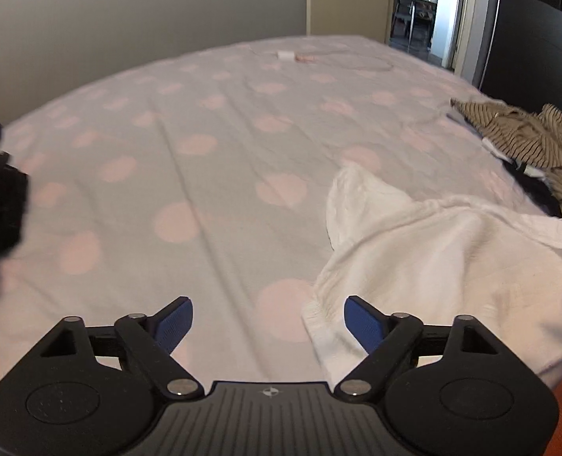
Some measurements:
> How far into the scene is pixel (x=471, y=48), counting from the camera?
Approximately 1.388 meters.
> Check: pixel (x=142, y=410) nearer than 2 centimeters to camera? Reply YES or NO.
NO
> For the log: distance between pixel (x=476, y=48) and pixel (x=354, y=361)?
Best guess: 2.126 meters.
